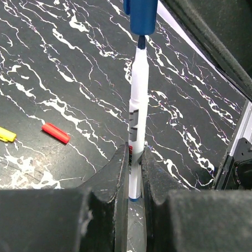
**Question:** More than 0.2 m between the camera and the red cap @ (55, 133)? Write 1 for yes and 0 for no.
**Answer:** 1

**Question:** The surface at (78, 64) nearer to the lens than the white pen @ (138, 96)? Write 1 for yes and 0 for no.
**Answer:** 0

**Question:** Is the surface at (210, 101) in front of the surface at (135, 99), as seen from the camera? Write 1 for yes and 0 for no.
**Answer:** 0

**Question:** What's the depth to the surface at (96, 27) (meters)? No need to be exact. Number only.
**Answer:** 0.45

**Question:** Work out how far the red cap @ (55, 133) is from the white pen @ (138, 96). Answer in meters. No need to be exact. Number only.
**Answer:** 0.24

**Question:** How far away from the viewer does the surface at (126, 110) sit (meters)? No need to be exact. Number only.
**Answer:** 0.40

